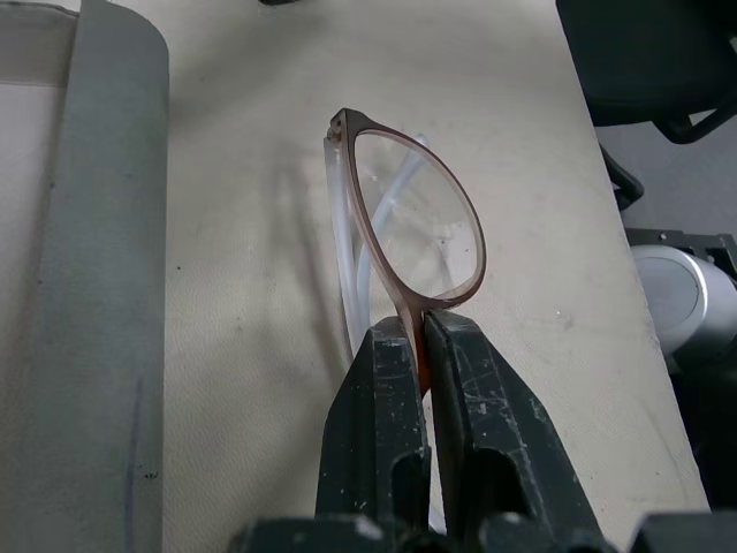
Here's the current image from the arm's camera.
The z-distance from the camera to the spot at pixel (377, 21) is 0.17 m.
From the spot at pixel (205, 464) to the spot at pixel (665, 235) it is 0.33 m.
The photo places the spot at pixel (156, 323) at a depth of 0.09 m.
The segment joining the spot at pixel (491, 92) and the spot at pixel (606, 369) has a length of 0.11 m.
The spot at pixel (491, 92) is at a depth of 0.17 m.
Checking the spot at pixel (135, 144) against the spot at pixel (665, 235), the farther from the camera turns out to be the spot at pixel (665, 235).
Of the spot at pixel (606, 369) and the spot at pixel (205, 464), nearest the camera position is the spot at pixel (205, 464).
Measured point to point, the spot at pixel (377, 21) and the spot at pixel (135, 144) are 0.11 m apart.
